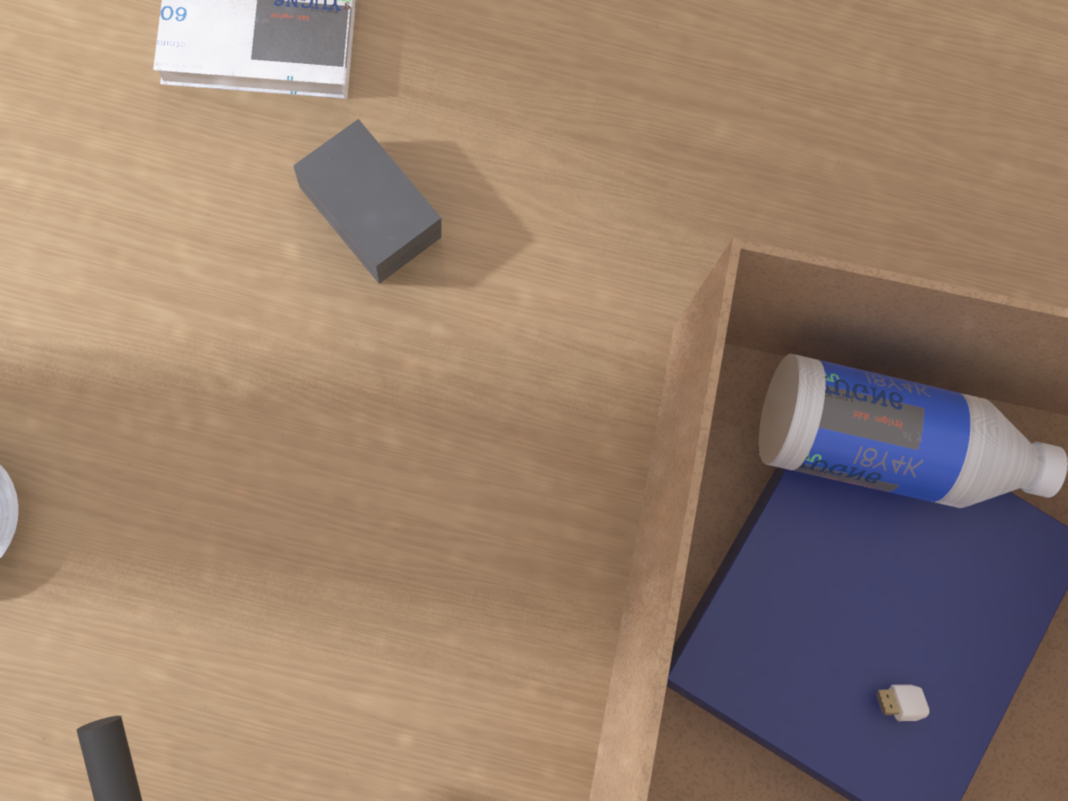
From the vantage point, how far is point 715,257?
826mm

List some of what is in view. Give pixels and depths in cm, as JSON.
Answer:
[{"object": "block", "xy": [368, 200], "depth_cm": 78.0}]

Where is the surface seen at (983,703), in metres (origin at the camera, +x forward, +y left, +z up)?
(0.736, -0.258, -0.174)

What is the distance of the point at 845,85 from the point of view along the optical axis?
0.858 metres

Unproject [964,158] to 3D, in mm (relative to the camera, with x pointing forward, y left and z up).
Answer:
(853, -287, 161)

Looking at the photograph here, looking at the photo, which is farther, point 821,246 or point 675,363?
point 821,246

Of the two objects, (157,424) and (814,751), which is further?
(157,424)

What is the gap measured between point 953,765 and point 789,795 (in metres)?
0.095

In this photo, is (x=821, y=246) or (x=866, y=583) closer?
(x=866, y=583)

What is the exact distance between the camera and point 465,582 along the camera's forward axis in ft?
2.530

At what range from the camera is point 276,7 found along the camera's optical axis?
81.8cm

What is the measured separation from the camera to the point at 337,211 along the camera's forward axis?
777 millimetres

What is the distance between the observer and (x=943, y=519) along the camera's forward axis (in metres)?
0.757

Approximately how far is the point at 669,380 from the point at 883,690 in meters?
0.218

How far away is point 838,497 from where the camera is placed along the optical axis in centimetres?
75.5

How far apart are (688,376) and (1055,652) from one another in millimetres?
299

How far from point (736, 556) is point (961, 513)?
139mm

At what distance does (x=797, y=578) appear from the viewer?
743 mm
